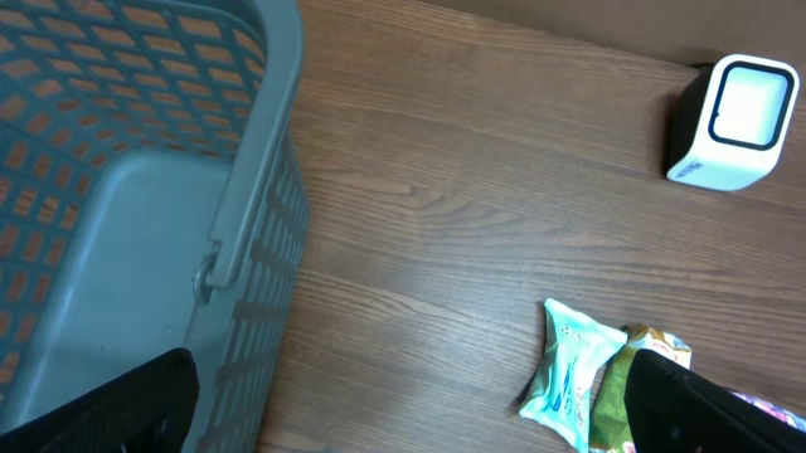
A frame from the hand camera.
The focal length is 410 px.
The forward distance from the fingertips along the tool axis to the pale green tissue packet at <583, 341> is 9.6 inches.
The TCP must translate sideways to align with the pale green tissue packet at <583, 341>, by 7.0 inches to the right.
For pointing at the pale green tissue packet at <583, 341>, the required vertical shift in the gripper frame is down.
